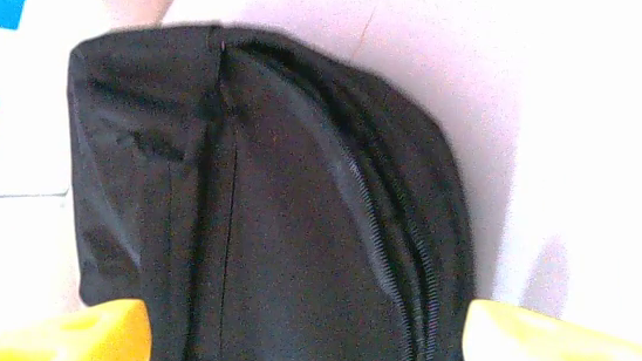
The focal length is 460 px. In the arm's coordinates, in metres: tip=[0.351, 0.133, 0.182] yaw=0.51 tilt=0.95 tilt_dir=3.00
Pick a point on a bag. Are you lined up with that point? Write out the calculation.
Bag: at (280, 256)
Going straight down, the gripper lands at: (586, 248)
Offset right in the picture ≈ -0.147 m
Offset up in the picture ≈ -0.014 m
Picture right, in the arm's axes = (cos(yaw), sin(yaw)) = (cos(0.51), sin(0.51)) = (0.873, 0.488)
Picture up, in the arm's axes = (-sin(yaw), cos(yaw)) = (-0.488, 0.873)
Move = offset right × picture right + offset up × picture up = -0.147 × (0.873, 0.488) + (-0.014) × (-0.488, 0.873) = (-0.121, -0.084) m
Target = tip + move = (0.351, 0.133) + (-0.121, -0.084) = (0.230, 0.049) m
Length of the move = √((-0.121)² + (-0.084)²) = 0.147 m
Lined up (within 0.02 m)? 0.147 ≥ 0.02, so no
